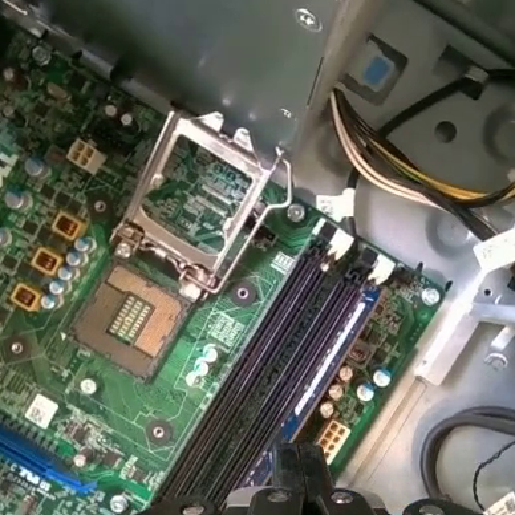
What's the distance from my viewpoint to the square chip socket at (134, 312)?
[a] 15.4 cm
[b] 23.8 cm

b

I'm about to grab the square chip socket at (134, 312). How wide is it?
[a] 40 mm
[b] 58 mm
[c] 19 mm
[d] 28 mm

a

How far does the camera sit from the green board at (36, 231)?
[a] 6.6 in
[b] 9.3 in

b

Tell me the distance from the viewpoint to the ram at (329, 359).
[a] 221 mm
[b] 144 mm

a

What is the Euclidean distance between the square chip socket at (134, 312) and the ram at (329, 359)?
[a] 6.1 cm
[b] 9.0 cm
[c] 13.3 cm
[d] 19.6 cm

b

